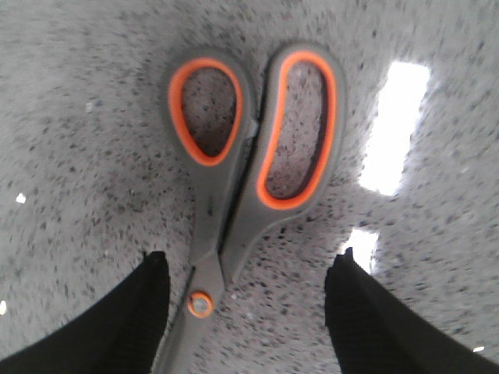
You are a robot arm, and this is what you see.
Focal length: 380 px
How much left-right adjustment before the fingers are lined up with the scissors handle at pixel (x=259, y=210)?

0.005 metres to the right

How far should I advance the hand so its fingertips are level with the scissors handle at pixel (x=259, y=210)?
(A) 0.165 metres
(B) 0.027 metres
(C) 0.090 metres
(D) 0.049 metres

D

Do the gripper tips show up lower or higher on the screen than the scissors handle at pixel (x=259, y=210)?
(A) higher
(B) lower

B

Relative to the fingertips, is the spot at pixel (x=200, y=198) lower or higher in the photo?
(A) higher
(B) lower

A

